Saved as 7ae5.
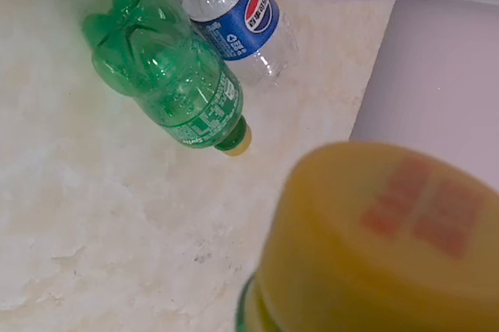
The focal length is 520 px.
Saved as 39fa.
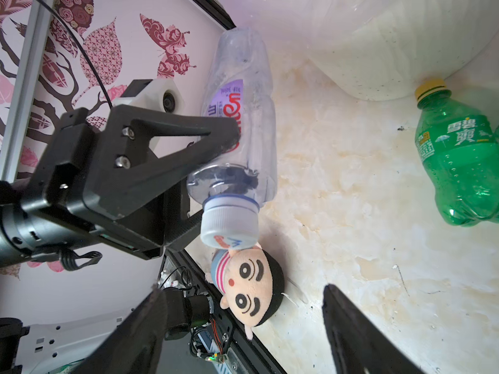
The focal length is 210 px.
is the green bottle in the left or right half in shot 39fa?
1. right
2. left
1
